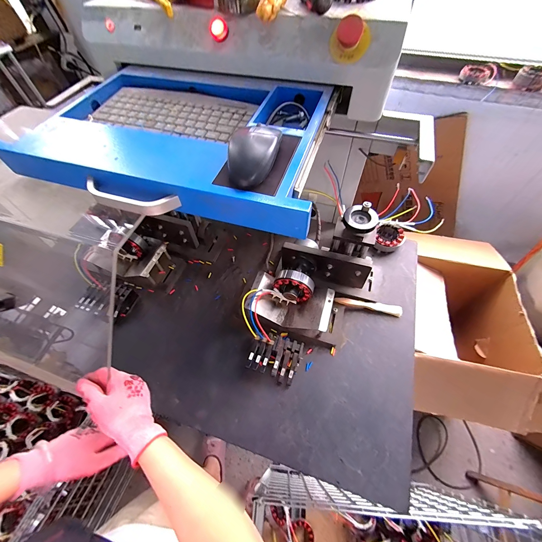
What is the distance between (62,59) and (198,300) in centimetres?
170.9

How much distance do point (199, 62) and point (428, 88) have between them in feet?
3.049

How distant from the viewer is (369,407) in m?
0.494

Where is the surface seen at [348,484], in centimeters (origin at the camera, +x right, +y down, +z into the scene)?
(13.3, 36.5, 43.7)

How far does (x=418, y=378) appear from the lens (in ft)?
2.727

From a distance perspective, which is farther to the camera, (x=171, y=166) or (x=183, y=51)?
(x=183, y=51)

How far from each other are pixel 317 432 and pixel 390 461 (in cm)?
13.2

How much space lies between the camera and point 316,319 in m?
0.536

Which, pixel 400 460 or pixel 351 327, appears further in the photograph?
pixel 351 327

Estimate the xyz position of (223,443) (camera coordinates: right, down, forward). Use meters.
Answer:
(-0.207, 0.746, 1.109)

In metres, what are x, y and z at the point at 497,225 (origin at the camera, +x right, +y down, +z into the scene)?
(1.080, -0.216, 1.220)

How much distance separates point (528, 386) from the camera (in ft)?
2.549

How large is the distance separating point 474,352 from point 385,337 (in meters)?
0.789

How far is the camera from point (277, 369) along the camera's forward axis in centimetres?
52.2

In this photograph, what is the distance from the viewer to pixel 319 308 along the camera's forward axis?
1.805ft

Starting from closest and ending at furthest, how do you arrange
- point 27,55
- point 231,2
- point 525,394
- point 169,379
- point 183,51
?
point 231,2
point 183,51
point 169,379
point 525,394
point 27,55

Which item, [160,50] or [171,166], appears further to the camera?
[160,50]

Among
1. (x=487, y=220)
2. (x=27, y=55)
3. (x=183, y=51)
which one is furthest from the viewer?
(x=27, y=55)

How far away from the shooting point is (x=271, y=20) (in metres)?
0.406

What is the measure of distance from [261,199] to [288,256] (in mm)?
273

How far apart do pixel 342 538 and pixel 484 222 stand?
142.8 centimetres

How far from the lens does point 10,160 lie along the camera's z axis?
383 millimetres

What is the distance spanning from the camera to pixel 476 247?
1.051 m
